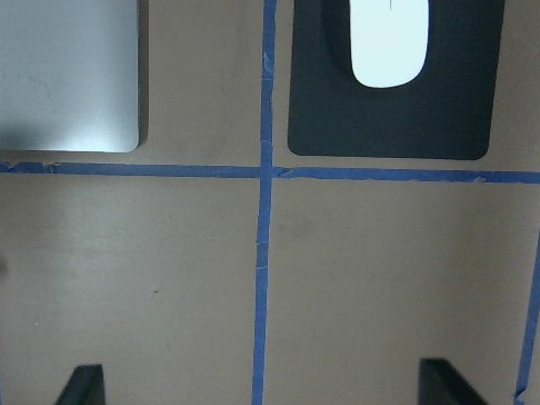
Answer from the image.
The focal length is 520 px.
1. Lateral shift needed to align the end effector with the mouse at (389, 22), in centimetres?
11.4 cm to the right
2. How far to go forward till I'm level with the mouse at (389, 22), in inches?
9.7 in
